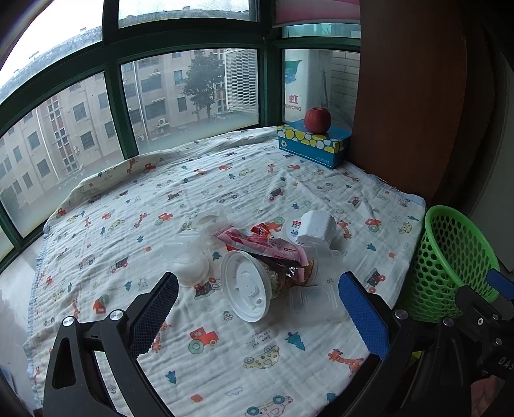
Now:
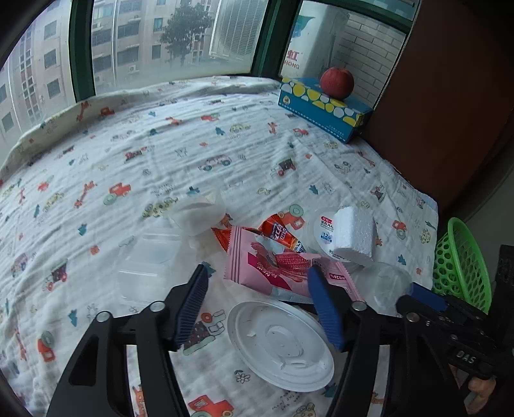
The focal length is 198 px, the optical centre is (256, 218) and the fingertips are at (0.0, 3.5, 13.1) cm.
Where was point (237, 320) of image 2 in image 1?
[227, 276]
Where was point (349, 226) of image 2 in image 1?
[307, 221]
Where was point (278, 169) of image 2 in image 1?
[269, 196]
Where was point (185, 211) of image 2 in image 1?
[205, 225]
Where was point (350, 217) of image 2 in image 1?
[309, 216]
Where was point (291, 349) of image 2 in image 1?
[251, 287]
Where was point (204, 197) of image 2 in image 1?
[213, 213]
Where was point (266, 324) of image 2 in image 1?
[240, 272]
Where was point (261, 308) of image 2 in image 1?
[238, 262]
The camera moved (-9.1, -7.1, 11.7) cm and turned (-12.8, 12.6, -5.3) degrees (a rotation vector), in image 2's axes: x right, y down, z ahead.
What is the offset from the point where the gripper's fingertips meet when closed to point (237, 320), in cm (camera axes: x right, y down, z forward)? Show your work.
In image 1: (227, 276)
Lens distortion: large, but it mostly cancels out here
Without the rotation = (227, 276) rotated by (12.8, -12.6, 5.3) degrees = (179, 227)
Shift in y = 227 - 320 = -93 px
Pixels from centre = 227 - 218 = 9 px
Depth = (focal length * move down - pixels from centre * move ahead) / shift = (198 * (-7.1) - 9 * 11.7) / (-93) = (-1405.8 - 105.3) / (-93) = -1511.1 / (-93) = 16.2 cm
Right of the camera ≈ -1.7 cm
Down from the camera ≈ 9.2 cm
Offset = (right, down, depth) - fingertips = (-1.7, 9.2, 16.2) - (0.0, 3.5, 13.1) = (-1.7, 5.7, 3.1) cm
Would closing now pinch that exact spot? no
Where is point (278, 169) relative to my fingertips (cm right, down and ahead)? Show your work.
In image 1: (269, 196)
Lens distortion: small
Without the rotation = (269, 196) rotated by (12.8, -12.6, 5.3) degrees = (229, 148)
Shift in x = 229 - 278 = -49 px
Pixels from centre = 229 - 256 = -27 px
Depth = (focal length * move right - pixels from centre * move ahead) / shift = (198 * (-9.1) - (-27) * 11.7) / (-49) = (-1801.8 - (-315.9)) / (-49) = -1485.9 / (-49) = 30.3 cm
Right of the camera ≈ 3.5 cm
Down from the camera ≈ -7.7 cm
Offset = (right, down, depth) - fingertips = (3.5, -7.7, 30.3) - (0.0, 3.5, 13.1) = (3.5, -11.2, 17.2) cm
Would closing now pinch that exact spot? no
